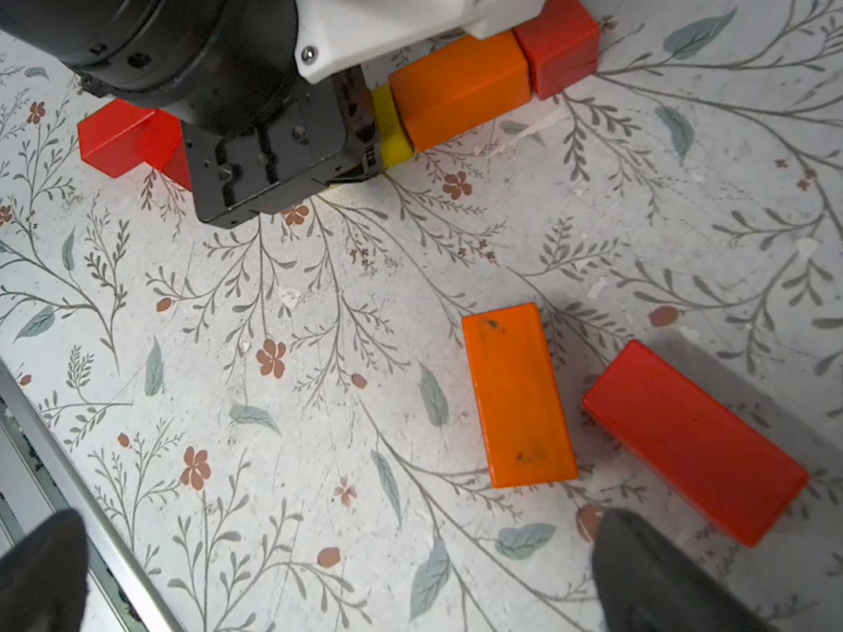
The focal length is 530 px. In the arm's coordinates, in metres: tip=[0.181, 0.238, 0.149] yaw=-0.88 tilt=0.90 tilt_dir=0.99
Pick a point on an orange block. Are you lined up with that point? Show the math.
Orange block: at (526, 435)
Spot straight below the gripper: (470, 503)
Gap right in the image ≈ 0.026 m
Gap up in the image ≈ 0.022 m
Image right, in the arm's axes = (cos(yaw), sin(yaw)) = (cos(-0.88), sin(-0.88)) = (0.637, -0.771)
Image up, in the arm's axes = (-sin(yaw), cos(yaw)) = (0.771, 0.637)
Move = gap right × image right + gap up × image up = 0.026 × (0.637, -0.771) + 0.022 × (0.771, 0.637) = (0.034, -0.006) m
New position = tip + move = (0.181, 0.238) + (0.034, -0.006) = (0.215, 0.232) m
Length of the move = √(0.034² + (-0.006)²) = 0.035 m
Lined up (within 0.02 m)? 0.035 ≥ 0.02, so no
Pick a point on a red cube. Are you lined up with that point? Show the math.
Red cube: at (557, 37)
Spot straight below the gripper: (470, 503)
Gap right in the image ≈ 0.058 m
Gap up in the image ≈ 0.177 m
Image right, in the arm's axes = (cos(yaw), sin(yaw)) = (cos(-0.88), sin(-0.88)) = (0.637, -0.771)
Image up, in the arm's axes = (-sin(yaw), cos(yaw)) = (0.771, 0.637)
Move = gap right × image right + gap up × image up = 0.058 × (0.637, -0.771) + 0.177 × (0.771, 0.637) = (0.173, 0.068) m
New position = tip + move = (0.181, 0.238) + (0.173, 0.068) = (0.354, 0.306) m
Length of the move = √(0.173² + 0.068²) = 0.186 m
Lined up (within 0.02 m)? 0.186 ≥ 0.02, so no
